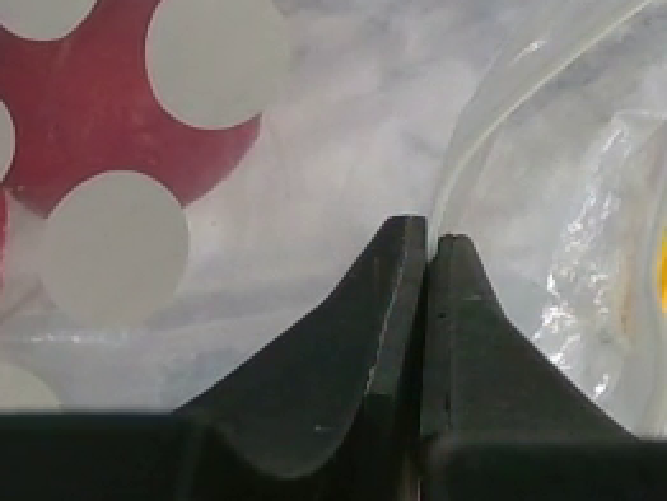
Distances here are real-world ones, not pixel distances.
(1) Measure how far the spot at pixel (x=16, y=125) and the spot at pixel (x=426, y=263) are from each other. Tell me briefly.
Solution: Straight line: 2.6 inches.
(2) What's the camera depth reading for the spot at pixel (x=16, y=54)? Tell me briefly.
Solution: I'd say 6.0 inches.
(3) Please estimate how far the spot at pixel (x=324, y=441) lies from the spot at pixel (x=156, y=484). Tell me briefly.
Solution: Estimated: 1.5 inches.
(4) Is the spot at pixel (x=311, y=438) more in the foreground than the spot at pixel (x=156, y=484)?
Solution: No.
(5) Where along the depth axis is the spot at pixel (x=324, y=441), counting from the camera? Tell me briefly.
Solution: 2.9 inches from the camera.
